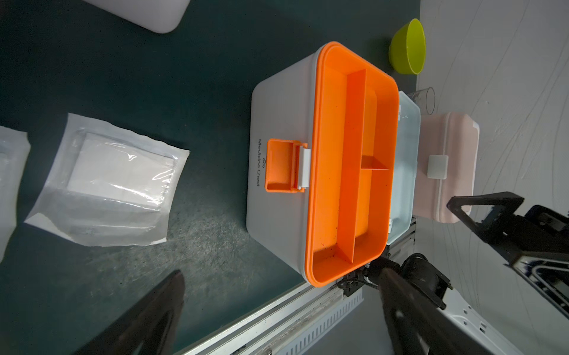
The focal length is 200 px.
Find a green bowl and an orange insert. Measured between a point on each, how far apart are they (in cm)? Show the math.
Green bowl: at (410, 65), depth ≈ 45.0 cm
Orange insert: at (356, 100), depth ≈ 22.6 cm
Difference across the image ≈ 25.5 cm
Depth difference = 45.0 - 22.6 = 22.4 cm
Distance = √(difference across the image² + depth difference²) = √(25.5² + 22.4²) = 33.9 cm
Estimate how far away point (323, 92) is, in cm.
17.2
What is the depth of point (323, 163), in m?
0.216
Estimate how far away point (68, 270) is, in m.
0.176
